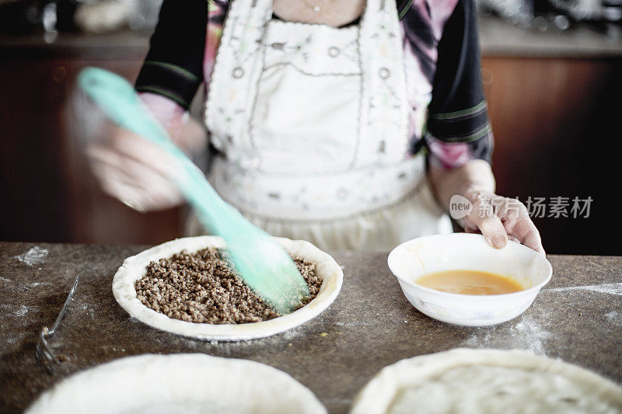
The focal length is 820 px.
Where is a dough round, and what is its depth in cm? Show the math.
Location: (224, 329)
Edge pixels: (112, 290), (337, 292)
Size in pixels = √((337 − 112)² + (292 − 290)²) = 225 px
Physical size ≈ 21.5 cm
Distance = focal length × physical size ÷ size in pixels = 820 × 21.5 ÷ 225 = 78.4 cm
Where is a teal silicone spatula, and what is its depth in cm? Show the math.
Location: (204, 198)
Edge pixels: (87, 67), (299, 303)
Size in pixels = √((299 − 87)² + (303 − 67)²) = 317 px
Physical size ≈ 32.8 cm
Distance = focal length × physical size ÷ size in pixels = 820 × 32.8 ÷ 317 = 84.8 cm
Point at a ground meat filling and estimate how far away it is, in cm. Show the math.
Location: (209, 288)
Edge pixels: (134, 285), (316, 293)
Size in pixels = √((316 − 134)² + (293 − 285)²) = 182 px
Physical size ≈ 18.0 cm
Distance = focal length × physical size ÷ size in pixels = 820 × 18.0 ÷ 182 = 81.1 cm
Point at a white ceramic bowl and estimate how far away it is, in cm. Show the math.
Location: (468, 259)
Edge pixels: (389, 267), (546, 283)
Size in pixels = √((546 − 389)² + (283 − 267)²) = 158 px
Physical size ≈ 15.9 cm
Distance = focal length × physical size ÷ size in pixels = 820 × 15.9 ÷ 158 = 82.5 cm
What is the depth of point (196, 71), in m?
1.044
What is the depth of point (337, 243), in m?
1.105
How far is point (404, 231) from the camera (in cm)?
109.9
